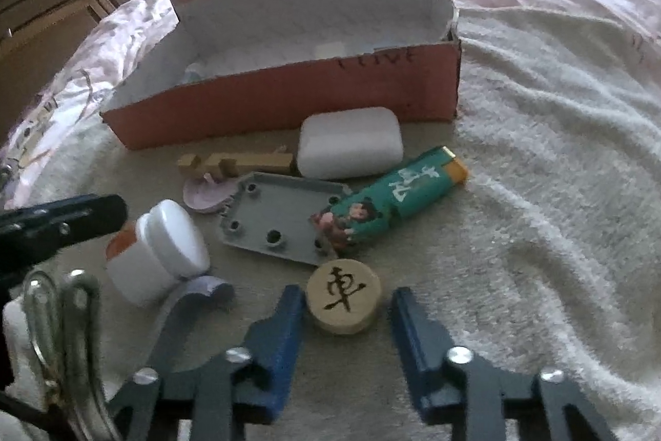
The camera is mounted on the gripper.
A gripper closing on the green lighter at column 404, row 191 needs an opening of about 2.1cm.
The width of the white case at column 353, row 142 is 5.3cm.
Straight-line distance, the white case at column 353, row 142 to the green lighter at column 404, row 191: 3.8cm.
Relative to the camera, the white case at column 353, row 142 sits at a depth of 15.5cm.
